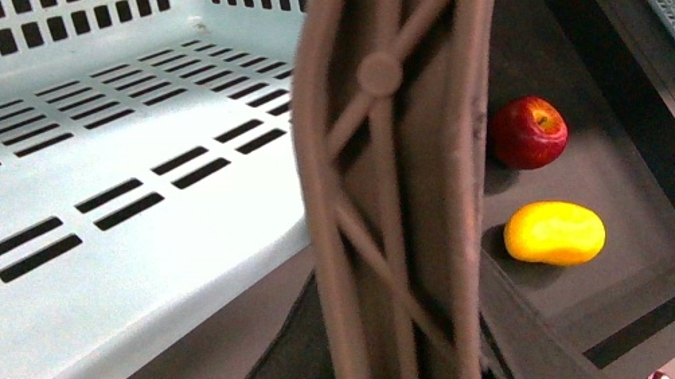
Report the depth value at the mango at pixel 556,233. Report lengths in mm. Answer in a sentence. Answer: Relative to the camera, the mango at pixel 556,233 sits at a depth of 517 mm.
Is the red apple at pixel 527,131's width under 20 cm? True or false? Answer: true
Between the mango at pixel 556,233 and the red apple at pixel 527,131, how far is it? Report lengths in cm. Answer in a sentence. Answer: distance from the red apple at pixel 527,131 to the mango at pixel 556,233 is roughly 10.9 cm
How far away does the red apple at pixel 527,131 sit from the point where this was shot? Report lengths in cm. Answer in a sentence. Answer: The z-distance from the camera to the red apple at pixel 527,131 is 56.6 cm.
